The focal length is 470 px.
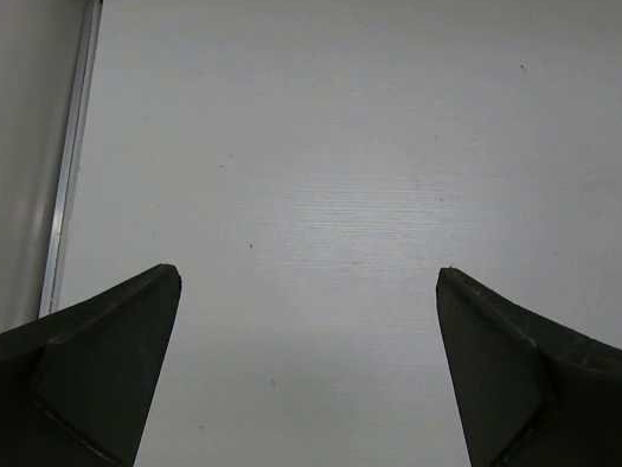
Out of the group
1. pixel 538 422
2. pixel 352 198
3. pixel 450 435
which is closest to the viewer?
pixel 538 422

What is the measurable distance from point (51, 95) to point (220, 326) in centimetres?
34.1

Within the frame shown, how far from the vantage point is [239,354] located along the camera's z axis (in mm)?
463

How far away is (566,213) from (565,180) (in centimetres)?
3.8

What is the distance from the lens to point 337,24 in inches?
21.65

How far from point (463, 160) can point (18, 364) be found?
49.1cm

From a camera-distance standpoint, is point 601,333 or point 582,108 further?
point 582,108

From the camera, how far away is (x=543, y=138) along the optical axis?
511mm

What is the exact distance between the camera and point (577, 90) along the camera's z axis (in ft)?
1.72

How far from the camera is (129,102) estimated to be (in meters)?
0.53

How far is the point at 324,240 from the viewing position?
488 mm

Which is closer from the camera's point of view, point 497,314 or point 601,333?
point 497,314

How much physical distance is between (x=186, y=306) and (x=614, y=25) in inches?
23.43

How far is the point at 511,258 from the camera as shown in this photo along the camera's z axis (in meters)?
0.48

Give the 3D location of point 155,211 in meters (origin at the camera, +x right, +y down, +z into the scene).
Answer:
(-0.166, -0.024, 0.500)

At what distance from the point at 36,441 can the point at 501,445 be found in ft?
0.29

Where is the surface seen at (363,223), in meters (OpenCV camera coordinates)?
(0.055, -0.011, 0.491)

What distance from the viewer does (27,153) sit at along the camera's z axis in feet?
1.67

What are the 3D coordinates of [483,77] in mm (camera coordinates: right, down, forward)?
(201, -181, 530)

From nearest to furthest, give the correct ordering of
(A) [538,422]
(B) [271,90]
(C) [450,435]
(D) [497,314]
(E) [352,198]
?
(A) [538,422] → (D) [497,314] → (C) [450,435] → (E) [352,198] → (B) [271,90]

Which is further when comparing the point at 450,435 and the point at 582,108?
the point at 582,108

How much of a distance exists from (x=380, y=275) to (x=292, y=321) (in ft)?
0.33

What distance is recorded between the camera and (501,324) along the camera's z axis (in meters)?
0.09
